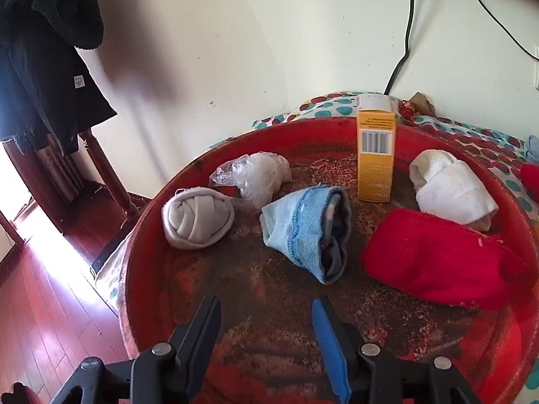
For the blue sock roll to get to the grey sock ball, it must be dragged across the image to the left.
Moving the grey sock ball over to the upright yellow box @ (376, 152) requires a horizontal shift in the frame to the right.
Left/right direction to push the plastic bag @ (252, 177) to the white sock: right.
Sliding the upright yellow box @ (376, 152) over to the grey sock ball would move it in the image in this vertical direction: down.
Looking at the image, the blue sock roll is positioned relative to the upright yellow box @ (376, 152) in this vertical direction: down.
